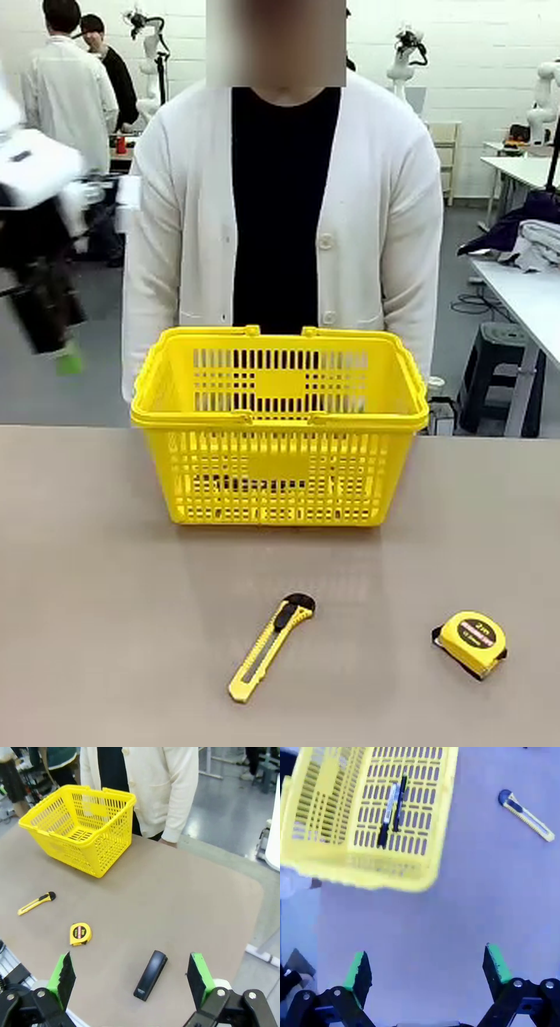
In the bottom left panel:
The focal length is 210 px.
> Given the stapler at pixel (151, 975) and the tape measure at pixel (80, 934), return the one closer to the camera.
the stapler
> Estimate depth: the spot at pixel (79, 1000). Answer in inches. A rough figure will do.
18 in
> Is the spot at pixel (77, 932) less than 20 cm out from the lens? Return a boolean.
false
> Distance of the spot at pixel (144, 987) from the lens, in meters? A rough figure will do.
0.42 m
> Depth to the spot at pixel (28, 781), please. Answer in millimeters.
2475 mm
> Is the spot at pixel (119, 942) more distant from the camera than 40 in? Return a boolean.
false
